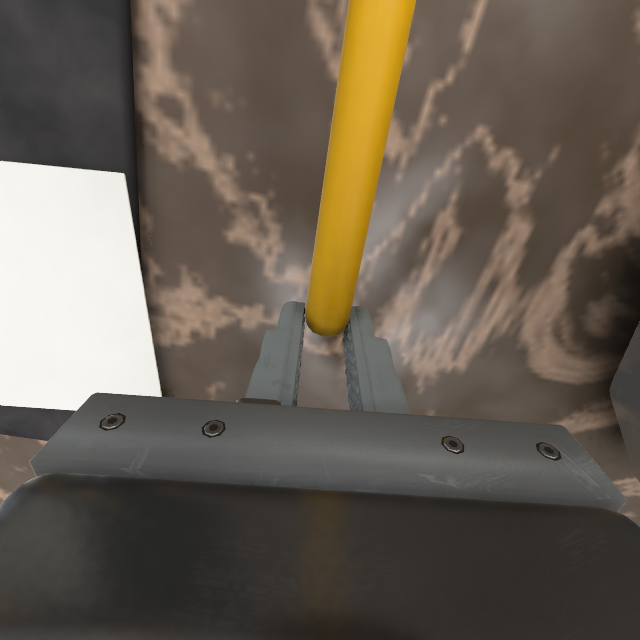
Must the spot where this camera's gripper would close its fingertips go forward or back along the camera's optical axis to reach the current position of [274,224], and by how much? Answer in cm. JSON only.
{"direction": "forward", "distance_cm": 8.8}

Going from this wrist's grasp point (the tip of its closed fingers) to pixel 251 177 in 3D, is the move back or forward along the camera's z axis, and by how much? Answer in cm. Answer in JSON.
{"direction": "forward", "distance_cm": 7.2}

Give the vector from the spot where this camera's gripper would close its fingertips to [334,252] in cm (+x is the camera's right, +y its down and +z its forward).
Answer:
(0.3, -2.7, -3.8)

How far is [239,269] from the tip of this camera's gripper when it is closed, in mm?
131

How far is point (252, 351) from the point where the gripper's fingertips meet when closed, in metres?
0.159

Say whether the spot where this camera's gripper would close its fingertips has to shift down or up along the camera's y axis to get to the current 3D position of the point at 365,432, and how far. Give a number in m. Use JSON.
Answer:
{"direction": "down", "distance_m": 0.023}

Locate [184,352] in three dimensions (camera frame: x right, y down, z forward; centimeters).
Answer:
(-12.5, 3.0, 30.6)

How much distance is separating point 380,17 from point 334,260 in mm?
72

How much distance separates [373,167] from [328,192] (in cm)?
1.8

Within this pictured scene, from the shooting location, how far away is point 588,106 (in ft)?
0.709

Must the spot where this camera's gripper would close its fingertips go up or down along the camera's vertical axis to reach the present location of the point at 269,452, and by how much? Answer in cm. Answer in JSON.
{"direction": "down", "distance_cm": 2.5}

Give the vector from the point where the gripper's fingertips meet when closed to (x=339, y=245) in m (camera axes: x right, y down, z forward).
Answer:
(0.005, -0.029, -0.039)

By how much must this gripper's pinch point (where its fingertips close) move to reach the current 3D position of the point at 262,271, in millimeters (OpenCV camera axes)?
(-49, -40, 106)

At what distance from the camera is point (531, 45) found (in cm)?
20.1

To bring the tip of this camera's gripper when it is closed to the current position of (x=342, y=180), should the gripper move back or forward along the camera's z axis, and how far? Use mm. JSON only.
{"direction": "back", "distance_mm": 49}

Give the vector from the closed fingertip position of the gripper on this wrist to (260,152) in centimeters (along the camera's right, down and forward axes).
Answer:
(-4.3, -11.7, 6.5)

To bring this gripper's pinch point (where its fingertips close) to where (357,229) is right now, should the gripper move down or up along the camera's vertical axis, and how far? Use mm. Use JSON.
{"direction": "up", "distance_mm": 34}

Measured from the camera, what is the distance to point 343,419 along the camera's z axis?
74mm

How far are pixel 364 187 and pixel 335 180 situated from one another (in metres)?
0.010

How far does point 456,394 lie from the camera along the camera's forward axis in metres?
0.330
